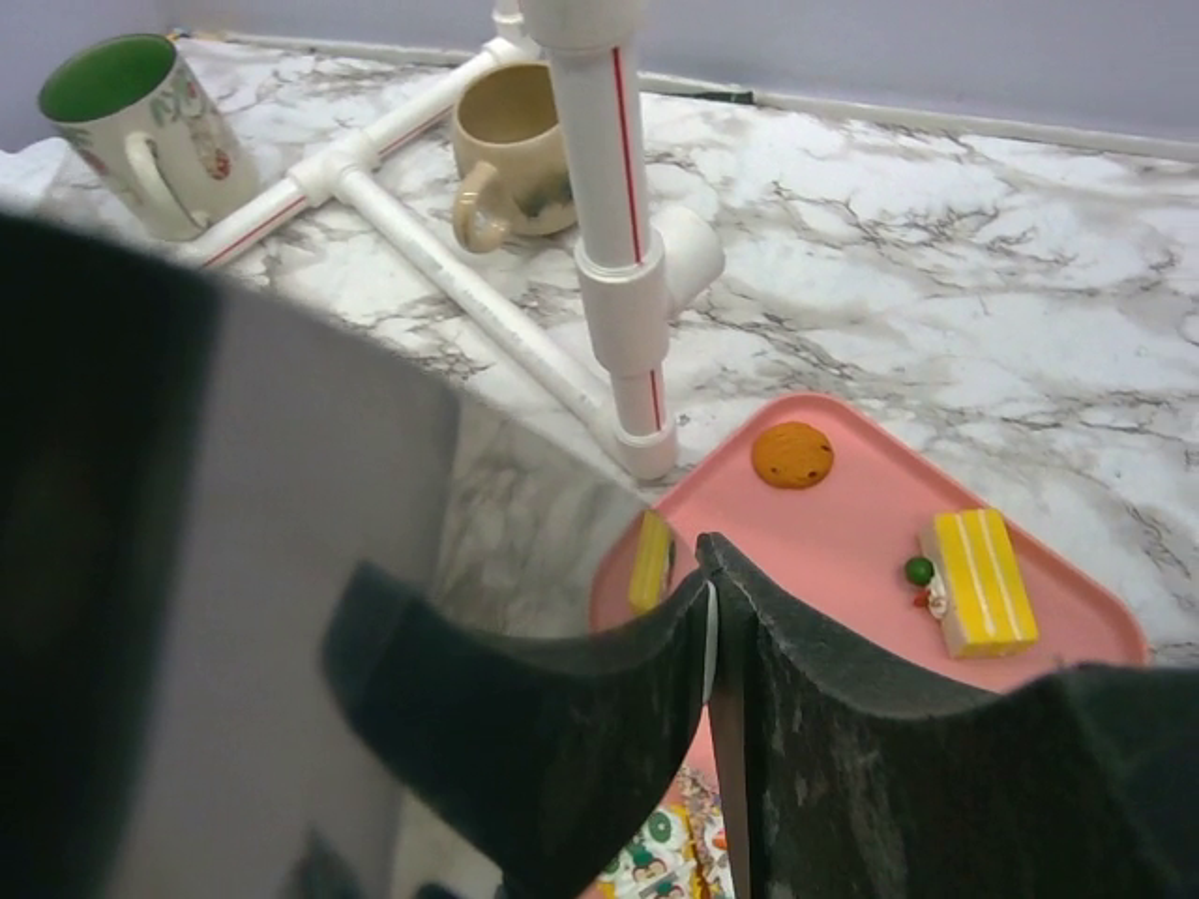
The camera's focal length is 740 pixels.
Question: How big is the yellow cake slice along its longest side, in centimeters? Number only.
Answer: 6.9

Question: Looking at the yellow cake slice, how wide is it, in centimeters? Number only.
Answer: 4.1

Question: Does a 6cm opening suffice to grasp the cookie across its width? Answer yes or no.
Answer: Yes

